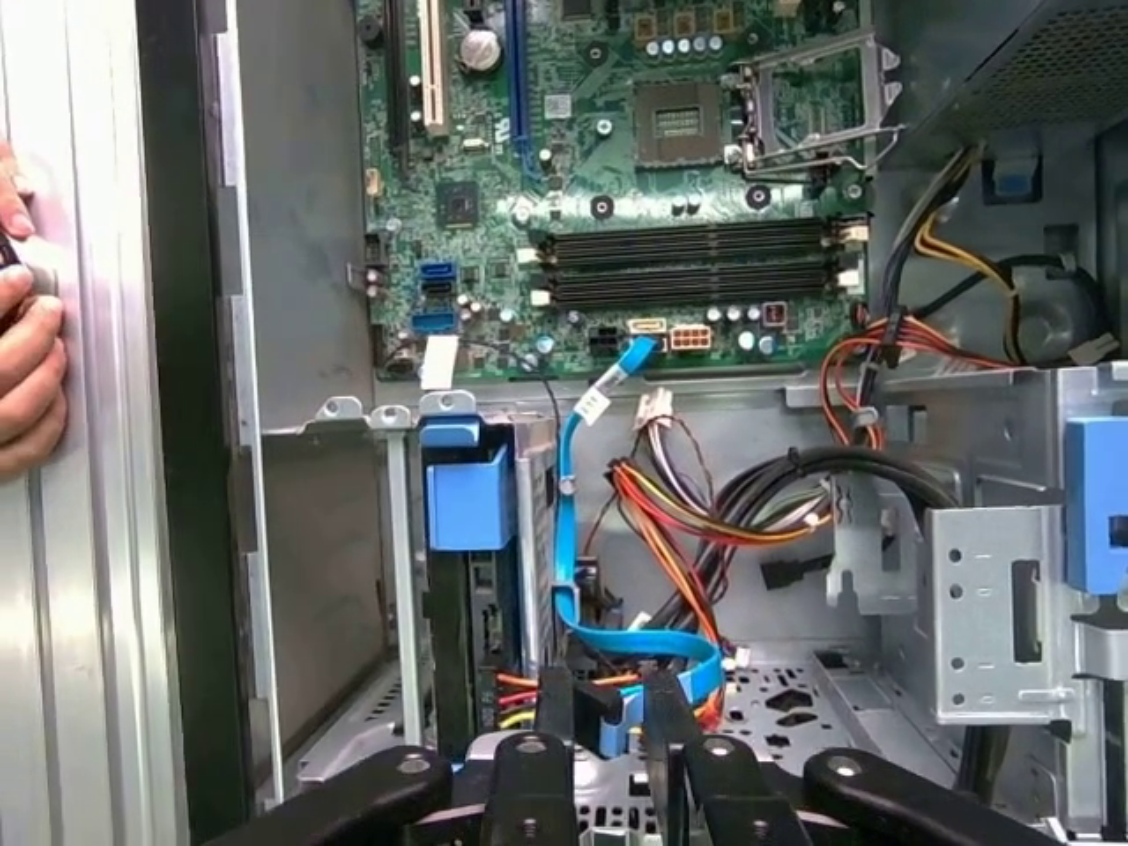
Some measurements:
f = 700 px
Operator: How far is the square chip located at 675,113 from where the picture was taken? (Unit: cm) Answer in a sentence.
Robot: Measured from the camera, the square chip located at 675,113 is 34 cm away.
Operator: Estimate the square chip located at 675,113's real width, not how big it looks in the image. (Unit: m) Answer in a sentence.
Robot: The breadth of the square chip located at 675,113 is about 0.04 m.
